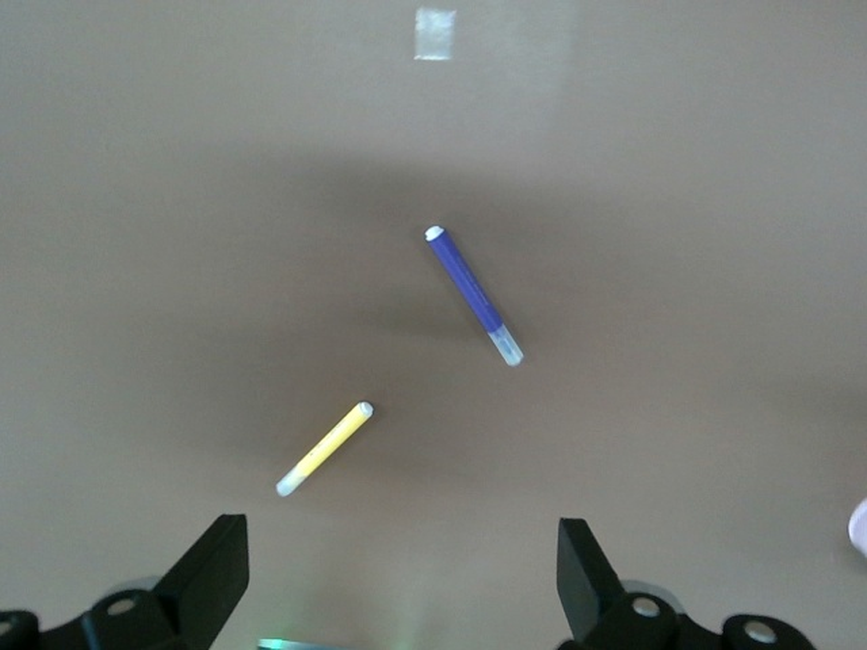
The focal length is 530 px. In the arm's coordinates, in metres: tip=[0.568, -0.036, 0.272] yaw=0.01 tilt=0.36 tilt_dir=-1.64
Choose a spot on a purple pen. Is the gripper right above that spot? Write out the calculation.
Purple pen: pixel (438, 237)
Where the gripper would land: (433, 257)
Offset right in the picture ≈ 0.004 m
Offset up in the picture ≈ 0.018 m
Picture right, in the arm's axes = (cos(yaw), sin(yaw)) = (cos(0.01), sin(0.01)) = (1.000, 0.010)
Picture up, in the arm's axes = (-sin(yaw), cos(yaw)) = (-0.010, 1.000)
Move = offset right · picture right + offset up · picture up = 0.004 · (1.000, 0.010) + 0.018 · (-0.010, 1.000) = (0.004, 0.018) m
Target = tip + move = (0.568, -0.036) + (0.004, 0.018) = (0.572, -0.018) m
Length of the move = √(0.004² + 0.018²) = 0.018 m
Lined up (within 0.02 m)? 0.018 < 0.02, so yes
